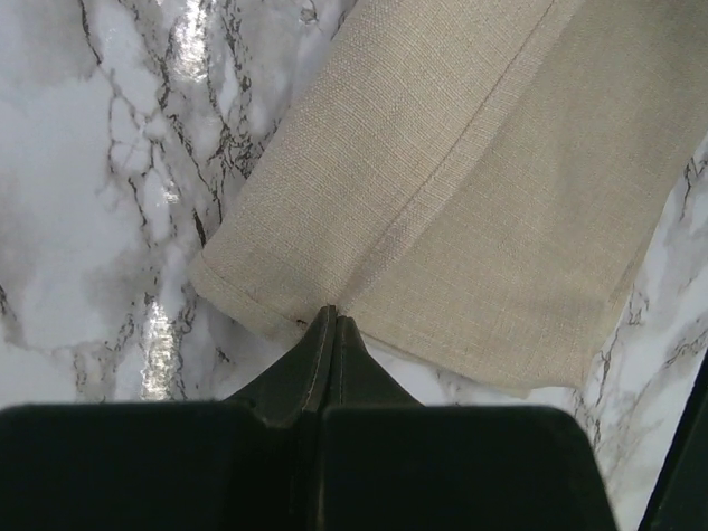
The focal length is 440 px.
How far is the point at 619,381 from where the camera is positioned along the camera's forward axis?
250mm

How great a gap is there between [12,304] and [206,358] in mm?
68

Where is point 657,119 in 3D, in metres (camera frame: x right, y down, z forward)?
(0.141, -0.068, 0.201)

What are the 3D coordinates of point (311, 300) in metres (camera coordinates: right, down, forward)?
(-0.015, 0.012, 0.158)

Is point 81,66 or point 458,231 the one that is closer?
point 81,66

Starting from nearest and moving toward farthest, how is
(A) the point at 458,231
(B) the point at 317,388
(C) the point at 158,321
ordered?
(B) the point at 317,388, (C) the point at 158,321, (A) the point at 458,231

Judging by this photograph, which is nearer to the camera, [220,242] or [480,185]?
[220,242]

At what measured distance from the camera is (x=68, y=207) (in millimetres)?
149

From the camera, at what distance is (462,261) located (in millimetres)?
192

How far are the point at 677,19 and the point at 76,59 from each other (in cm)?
24.0

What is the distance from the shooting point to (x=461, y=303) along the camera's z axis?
7.70 inches

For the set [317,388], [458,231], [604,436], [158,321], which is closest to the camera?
[317,388]

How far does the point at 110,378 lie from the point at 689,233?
29.4cm

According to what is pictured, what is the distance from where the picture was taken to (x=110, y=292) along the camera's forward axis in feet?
0.521

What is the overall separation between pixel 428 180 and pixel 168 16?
10.2 centimetres

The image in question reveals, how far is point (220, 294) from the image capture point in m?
0.154

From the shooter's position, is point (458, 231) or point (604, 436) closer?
point (458, 231)

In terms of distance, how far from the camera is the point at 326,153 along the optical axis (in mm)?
145

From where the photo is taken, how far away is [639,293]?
0.238 meters

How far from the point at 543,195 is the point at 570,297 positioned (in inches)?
2.11

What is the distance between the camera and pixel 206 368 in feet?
0.578

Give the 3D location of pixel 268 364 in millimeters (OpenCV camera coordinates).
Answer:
(-36, 42, 184)
